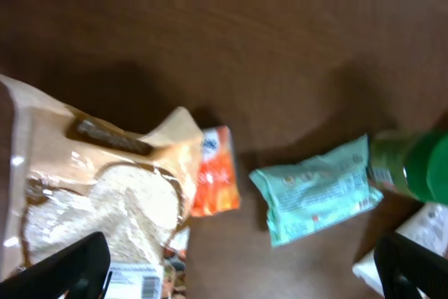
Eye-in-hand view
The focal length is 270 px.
1. If the gripper moved sideways into the ribbed green lid, which side of the gripper, right or left, would lead into the contact, as the camera sees it?
Right.
2. Seen from the reverse side of a transparent slide of this photo, which side of the orange pouch is the ribbed green lid on: right or left?
Left.
